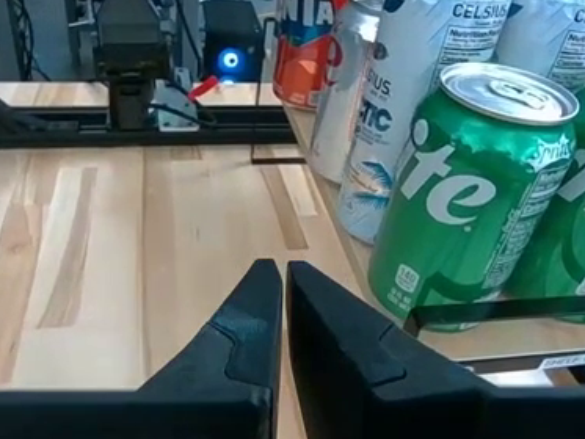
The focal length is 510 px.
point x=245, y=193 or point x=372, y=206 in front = point x=372, y=206
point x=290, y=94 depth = 0.429 metres
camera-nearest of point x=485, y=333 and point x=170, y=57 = point x=485, y=333
